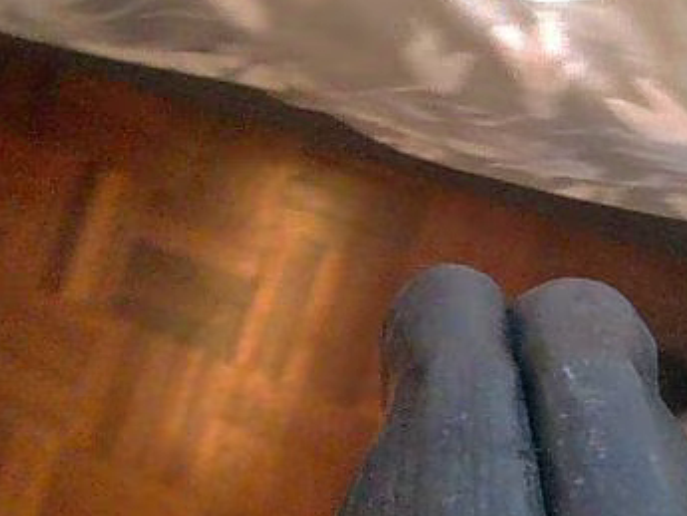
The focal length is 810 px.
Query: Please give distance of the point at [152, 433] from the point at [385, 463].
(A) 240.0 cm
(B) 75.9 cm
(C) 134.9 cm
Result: B
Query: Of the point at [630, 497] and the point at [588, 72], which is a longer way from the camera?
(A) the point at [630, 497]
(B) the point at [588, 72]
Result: B
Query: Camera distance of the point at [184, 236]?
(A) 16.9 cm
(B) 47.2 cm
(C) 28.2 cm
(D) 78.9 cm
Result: D
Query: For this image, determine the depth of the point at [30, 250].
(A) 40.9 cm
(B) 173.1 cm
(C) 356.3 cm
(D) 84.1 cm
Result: D
